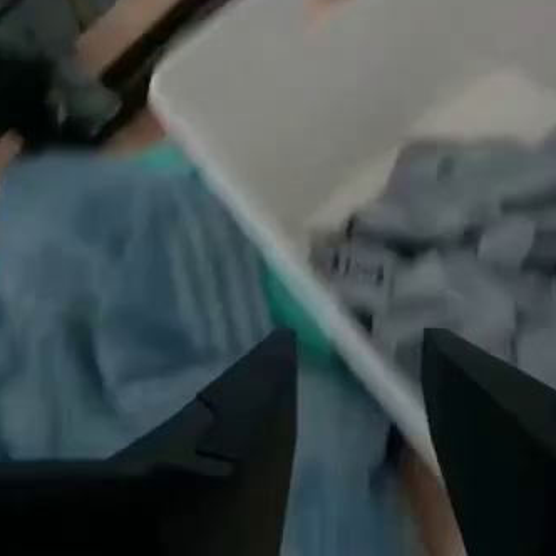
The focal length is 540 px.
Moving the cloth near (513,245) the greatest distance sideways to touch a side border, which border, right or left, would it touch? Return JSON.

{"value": "left"}

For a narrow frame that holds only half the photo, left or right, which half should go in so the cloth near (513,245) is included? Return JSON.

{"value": "right"}

